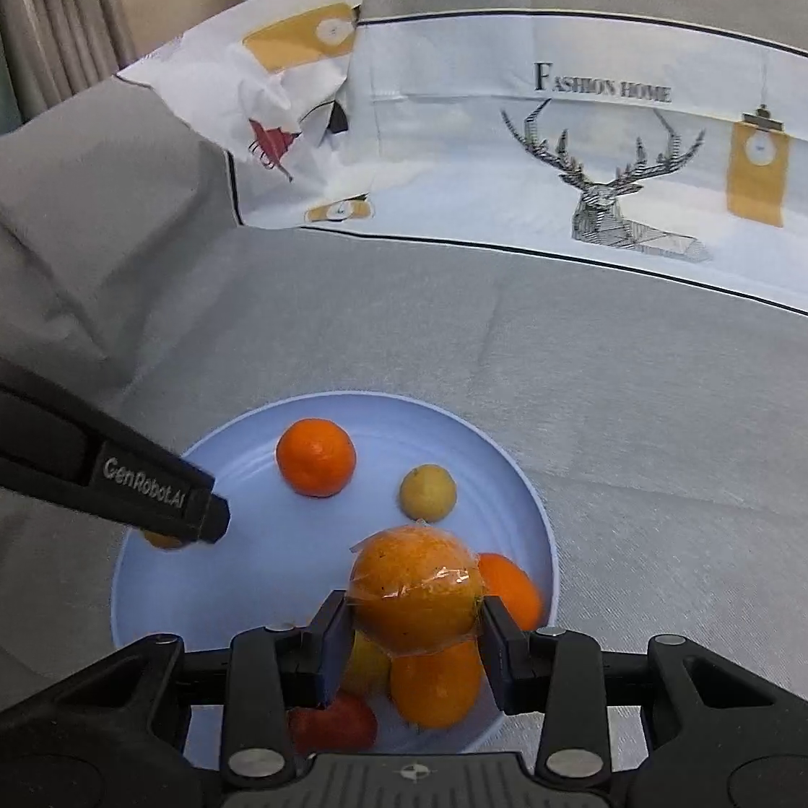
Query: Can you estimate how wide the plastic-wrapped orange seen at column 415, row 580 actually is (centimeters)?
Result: 3.2
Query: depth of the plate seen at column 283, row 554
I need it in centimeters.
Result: 24.2
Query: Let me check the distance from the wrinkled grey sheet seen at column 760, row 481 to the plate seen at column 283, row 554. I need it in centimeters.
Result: 24.7
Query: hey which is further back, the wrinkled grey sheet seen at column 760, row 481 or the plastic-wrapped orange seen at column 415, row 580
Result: wrinkled grey sheet
